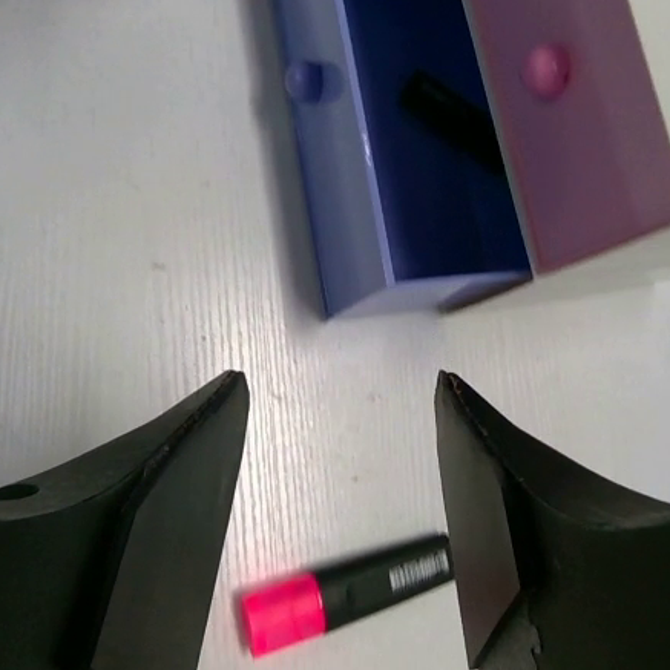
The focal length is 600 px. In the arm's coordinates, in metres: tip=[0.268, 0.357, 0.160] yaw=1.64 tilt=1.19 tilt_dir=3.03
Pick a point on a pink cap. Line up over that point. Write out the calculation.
Pink cap: at (284, 610)
Going straight down, the gripper lands at: (226, 429)
Error right in the picture: about 0.028 m
Error up in the picture: about -0.076 m
Picture right, in the arm's axes = (cos(yaw), sin(yaw)) = (cos(1.64), sin(1.64)) = (-0.069, 0.998)
Picture up, in the arm's axes = (-sin(yaw), cos(yaw)) = (-0.998, -0.069)
Move = error right * picture right + error up * picture up = 0.028 * (-0.069, 0.998) + (-0.076) * (-0.998, -0.069) = (0.074, 0.033) m
New position = tip + move = (0.268, 0.357) + (0.074, 0.033) = (0.342, 0.390) m
Distance to move = sqrt(0.074^2 + 0.033^2) = 0.081 m
Lined up before moving (within 0.02 m)? 0.081 >= 0.02, so no
